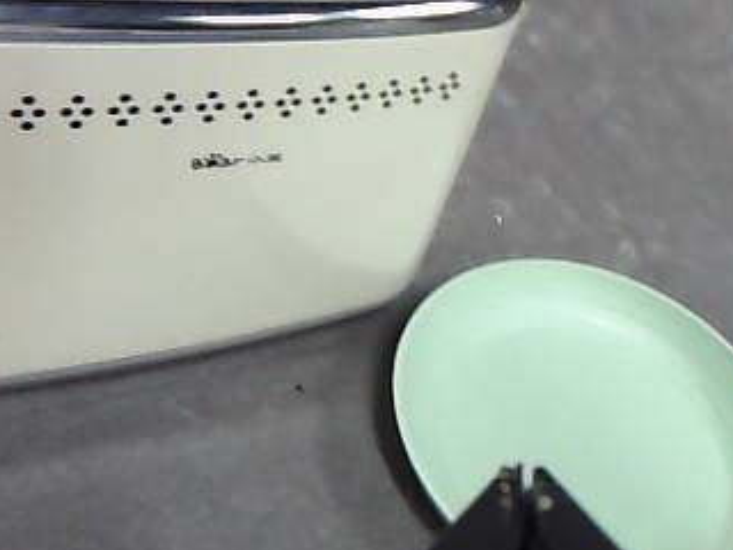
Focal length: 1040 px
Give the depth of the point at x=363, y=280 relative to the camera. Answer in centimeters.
Approximately 46 centimeters.
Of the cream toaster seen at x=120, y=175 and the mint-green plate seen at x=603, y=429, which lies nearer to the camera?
The cream toaster is in front.
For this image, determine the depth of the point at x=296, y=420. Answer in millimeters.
452 millimeters.
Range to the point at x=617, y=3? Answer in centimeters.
It's roughly 80 centimeters from the lens.
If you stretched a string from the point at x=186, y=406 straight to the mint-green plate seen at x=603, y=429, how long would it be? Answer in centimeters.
I get 19 centimeters.
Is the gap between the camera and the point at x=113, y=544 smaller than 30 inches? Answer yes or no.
yes
